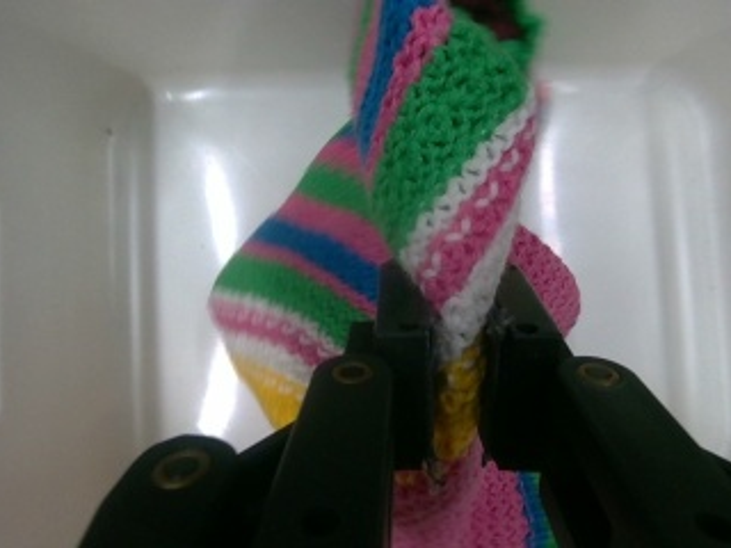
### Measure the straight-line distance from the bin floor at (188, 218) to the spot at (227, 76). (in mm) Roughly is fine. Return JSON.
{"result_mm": 61}

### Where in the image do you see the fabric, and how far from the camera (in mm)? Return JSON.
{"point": [451, 332], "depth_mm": 87}

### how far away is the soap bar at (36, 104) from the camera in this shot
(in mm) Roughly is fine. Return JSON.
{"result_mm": null}

